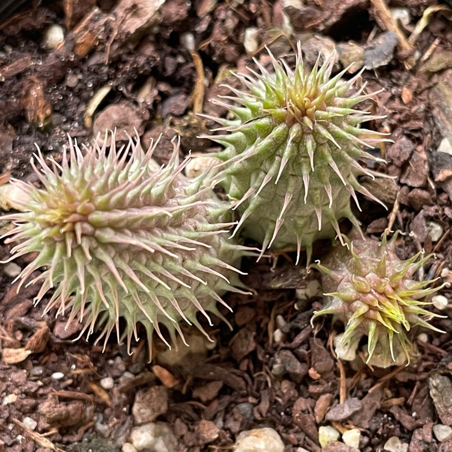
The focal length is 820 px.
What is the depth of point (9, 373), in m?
0.12
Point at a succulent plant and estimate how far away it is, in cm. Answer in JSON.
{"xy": [295, 152], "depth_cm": 9.9}
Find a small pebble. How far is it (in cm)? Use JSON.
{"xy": [200, 166], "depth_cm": 12.2}
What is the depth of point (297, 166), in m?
0.10
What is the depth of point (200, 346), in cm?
12.3
